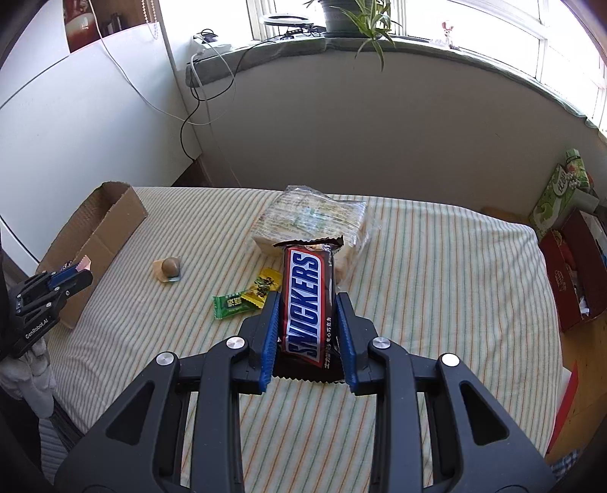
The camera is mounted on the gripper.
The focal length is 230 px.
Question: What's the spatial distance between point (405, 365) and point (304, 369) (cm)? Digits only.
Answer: 5

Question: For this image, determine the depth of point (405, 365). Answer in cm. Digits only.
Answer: 6

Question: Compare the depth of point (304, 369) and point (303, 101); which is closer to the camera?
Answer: point (304, 369)

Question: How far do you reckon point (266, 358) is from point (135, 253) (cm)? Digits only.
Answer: 32

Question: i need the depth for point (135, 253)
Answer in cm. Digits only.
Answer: 28

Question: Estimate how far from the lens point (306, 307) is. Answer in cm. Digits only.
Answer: 10

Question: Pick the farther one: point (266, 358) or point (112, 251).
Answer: point (112, 251)

